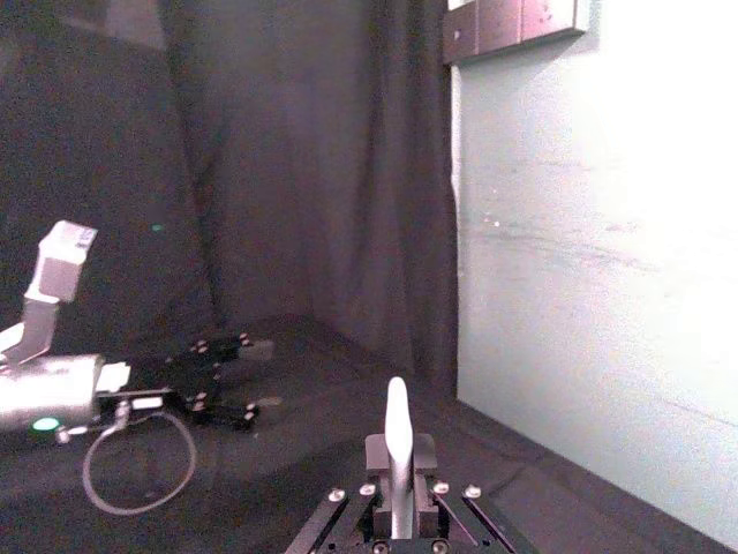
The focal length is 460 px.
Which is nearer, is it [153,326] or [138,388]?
[138,388]

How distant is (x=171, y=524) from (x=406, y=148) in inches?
28.15

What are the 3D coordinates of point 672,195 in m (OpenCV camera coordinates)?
(0.410, -0.110, 0.606)

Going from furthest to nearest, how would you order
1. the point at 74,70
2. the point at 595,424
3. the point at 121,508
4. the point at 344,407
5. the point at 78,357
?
the point at 595,424
the point at 74,70
the point at 344,407
the point at 121,508
the point at 78,357

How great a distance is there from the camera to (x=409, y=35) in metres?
0.829

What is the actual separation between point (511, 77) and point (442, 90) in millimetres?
135

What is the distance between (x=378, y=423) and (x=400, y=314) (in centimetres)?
44.5

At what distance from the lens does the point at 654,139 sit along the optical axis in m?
0.612

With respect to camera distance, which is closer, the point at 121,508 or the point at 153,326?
the point at 121,508

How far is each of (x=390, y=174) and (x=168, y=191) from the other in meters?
0.404

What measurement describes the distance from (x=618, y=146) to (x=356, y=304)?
54.7cm

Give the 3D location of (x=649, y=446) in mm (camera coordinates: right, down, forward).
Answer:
(430, 258, 688)

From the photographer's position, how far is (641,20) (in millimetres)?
598

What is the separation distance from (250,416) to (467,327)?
656mm

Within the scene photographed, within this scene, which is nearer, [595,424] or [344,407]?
[344,407]

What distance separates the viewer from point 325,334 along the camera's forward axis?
2.725ft

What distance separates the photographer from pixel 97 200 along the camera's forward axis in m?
0.724

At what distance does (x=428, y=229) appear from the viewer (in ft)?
2.992

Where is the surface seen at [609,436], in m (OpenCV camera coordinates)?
(0.396, 0.261, 0.740)

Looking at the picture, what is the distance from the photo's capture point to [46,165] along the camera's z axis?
68.4 centimetres

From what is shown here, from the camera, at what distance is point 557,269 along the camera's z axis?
0.766 meters

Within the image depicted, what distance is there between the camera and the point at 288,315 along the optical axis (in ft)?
3.059

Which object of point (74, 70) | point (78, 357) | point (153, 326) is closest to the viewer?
point (78, 357)
